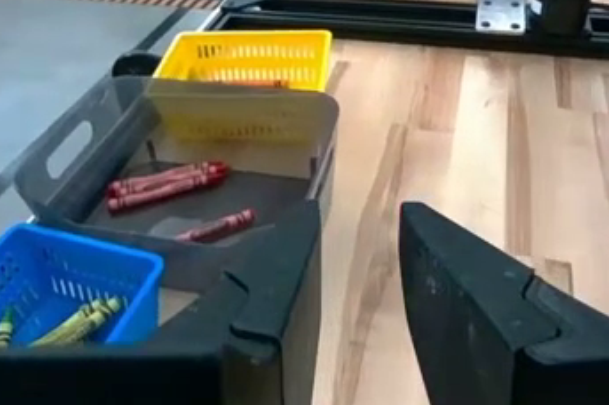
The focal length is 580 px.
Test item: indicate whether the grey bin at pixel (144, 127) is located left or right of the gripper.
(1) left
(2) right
1
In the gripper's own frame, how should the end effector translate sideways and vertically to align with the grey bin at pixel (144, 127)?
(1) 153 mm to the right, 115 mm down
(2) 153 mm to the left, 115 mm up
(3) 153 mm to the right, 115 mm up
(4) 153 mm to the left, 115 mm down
4
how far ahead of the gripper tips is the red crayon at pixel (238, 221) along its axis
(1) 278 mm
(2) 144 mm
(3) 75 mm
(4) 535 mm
1
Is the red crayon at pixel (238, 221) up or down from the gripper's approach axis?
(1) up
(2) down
2
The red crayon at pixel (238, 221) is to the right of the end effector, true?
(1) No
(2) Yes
1
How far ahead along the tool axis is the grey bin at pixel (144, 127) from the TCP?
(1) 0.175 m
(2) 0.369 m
2
